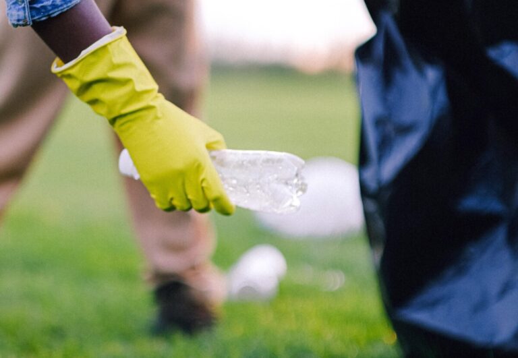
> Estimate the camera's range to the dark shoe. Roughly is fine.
174 centimetres.
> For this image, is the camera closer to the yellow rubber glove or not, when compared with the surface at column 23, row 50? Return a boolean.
True
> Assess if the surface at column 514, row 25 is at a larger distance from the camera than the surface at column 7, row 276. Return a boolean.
False
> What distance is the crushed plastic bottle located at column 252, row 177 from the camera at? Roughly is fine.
128 centimetres.
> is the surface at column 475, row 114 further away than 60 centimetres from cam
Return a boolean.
True
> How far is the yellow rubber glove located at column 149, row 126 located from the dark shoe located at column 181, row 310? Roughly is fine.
61 centimetres.
